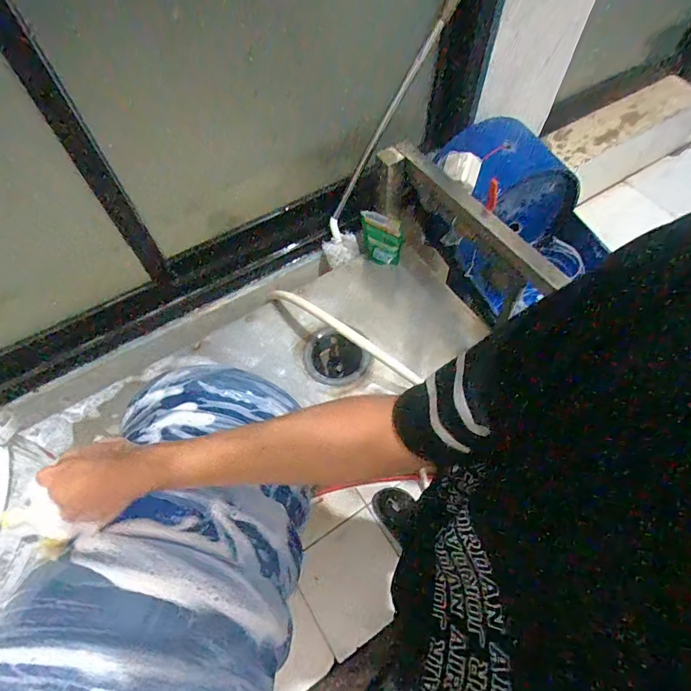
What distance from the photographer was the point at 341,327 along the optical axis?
0.729 meters

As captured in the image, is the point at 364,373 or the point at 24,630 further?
the point at 364,373

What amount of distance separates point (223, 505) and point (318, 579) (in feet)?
3.404

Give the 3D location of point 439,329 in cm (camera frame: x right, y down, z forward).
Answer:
(19.7, -3.3, 89.7)

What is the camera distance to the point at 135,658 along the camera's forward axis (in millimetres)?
290

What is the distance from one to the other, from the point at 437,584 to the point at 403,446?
6.95 inches

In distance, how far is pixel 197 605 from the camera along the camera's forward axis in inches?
13.24

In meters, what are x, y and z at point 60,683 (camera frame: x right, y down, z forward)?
(-0.183, 0.217, 0.275)

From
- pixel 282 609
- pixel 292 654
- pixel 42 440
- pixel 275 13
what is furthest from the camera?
pixel 292 654

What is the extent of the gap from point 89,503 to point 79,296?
0.545 metres

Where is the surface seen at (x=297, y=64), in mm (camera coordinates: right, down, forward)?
(-78, -459, 700)

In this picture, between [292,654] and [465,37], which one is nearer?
[465,37]

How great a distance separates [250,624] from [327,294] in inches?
25.42

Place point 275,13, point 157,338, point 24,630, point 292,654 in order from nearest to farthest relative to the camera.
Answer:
point 24,630 < point 275,13 < point 157,338 < point 292,654

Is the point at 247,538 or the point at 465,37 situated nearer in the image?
the point at 247,538

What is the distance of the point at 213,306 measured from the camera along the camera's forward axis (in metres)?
0.907

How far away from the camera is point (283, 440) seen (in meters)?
0.361

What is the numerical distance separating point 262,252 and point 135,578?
712mm

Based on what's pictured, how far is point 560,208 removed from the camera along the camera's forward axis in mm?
931

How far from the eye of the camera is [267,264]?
0.937 metres

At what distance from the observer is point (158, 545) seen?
350 mm

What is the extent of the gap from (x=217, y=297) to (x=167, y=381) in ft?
1.367

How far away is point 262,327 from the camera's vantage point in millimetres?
858
